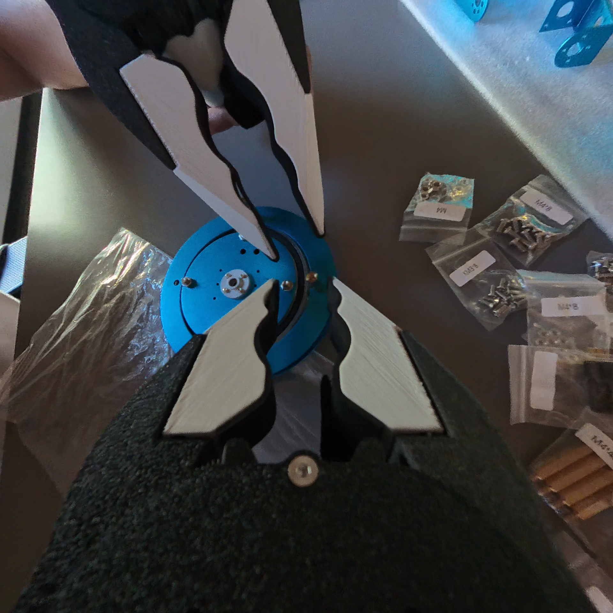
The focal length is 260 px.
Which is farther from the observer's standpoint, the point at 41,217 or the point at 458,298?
the point at 41,217

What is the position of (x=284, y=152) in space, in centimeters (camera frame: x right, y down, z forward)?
(-1.1, -7.4, 12.4)

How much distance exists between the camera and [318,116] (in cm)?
23.3

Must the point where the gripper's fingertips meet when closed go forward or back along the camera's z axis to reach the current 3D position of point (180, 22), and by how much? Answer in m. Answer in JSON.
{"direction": "back", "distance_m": 0.041}

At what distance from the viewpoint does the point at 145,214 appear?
24.0 cm

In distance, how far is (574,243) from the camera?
15.8 cm

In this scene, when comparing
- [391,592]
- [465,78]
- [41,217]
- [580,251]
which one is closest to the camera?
[391,592]

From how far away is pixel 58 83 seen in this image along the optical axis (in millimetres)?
302

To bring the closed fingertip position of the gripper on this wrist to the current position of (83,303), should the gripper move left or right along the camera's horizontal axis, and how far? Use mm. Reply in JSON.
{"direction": "left", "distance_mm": 193}

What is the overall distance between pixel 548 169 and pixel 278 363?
0.222 m

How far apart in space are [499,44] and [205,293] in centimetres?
30.6

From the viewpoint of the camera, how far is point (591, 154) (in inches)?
6.63

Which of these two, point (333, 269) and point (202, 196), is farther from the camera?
point (333, 269)

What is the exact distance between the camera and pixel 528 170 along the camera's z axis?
7.02 inches

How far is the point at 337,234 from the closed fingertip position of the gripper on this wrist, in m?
0.062

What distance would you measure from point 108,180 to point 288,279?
24.6cm

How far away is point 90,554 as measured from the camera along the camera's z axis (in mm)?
41

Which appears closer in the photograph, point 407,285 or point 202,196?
point 202,196

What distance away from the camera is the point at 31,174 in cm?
163.6

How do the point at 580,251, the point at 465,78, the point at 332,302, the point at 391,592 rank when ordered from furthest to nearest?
the point at 465,78, the point at 580,251, the point at 332,302, the point at 391,592

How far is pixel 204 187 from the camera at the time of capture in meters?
0.124

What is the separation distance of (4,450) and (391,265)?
322 millimetres

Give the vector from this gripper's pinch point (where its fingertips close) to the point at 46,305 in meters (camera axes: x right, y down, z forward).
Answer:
(-0.234, 0.014, 0.080)

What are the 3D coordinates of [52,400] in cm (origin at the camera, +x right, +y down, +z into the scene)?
(-19.9, 7.3, 20.1)

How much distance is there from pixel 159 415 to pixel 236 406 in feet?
0.063

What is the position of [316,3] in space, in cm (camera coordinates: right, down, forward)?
(1.1, -33.1, 28.1)
